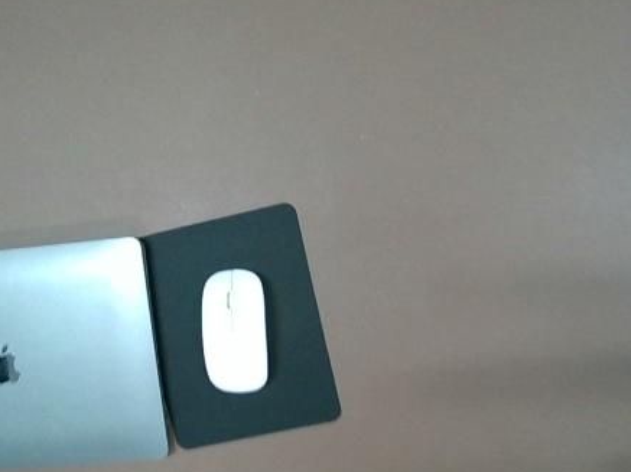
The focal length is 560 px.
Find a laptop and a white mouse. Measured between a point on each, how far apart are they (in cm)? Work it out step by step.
Laptop: pixel (19, 350), depth ≈ 52.5 cm
White mouse: pixel (234, 341), depth ≈ 50.5 cm
Difference in the image plane ≈ 20.8 cm
Depth difference = 52.5 − 50.5 = 2.0 cm
Distance = √(difference in the image plane² + depth difference²) = √(20.8² + 2.0²) = 20.9 cm
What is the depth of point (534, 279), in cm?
50.5
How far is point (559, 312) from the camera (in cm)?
50.7
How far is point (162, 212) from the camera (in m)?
0.52
